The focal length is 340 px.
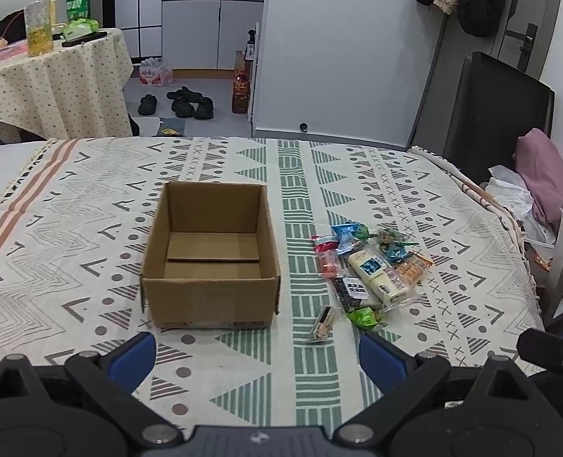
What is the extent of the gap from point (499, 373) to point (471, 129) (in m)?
0.904

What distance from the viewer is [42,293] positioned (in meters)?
0.388

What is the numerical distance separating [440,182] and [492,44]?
90.0cm

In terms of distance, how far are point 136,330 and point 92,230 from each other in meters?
0.229

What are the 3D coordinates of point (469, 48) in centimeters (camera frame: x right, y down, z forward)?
(87.9, -84.6, 120.7)

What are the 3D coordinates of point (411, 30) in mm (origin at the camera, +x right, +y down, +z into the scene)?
(680, -1026, 1413)

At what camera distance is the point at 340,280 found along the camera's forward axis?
470mm

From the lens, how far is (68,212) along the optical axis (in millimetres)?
539

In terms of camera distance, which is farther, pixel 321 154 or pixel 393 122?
pixel 393 122

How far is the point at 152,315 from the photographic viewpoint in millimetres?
356

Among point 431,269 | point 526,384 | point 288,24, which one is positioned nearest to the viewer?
point 526,384

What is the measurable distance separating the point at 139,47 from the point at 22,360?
3.511 meters

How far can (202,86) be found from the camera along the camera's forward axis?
7.926ft

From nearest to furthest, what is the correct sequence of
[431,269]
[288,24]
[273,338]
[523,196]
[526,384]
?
[526,384] → [273,338] → [431,269] → [523,196] → [288,24]

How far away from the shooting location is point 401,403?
0.068 metres

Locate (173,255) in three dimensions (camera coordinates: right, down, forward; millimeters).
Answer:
(-160, 39, 477)

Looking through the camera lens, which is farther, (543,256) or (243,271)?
(543,256)

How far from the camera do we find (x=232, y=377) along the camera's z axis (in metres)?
0.357

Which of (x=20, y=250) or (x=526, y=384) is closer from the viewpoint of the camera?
(x=526, y=384)

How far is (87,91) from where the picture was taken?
0.814m

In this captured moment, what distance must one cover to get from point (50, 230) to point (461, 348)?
2.313ft

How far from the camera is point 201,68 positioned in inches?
101.12

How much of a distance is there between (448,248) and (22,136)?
4.774 ft
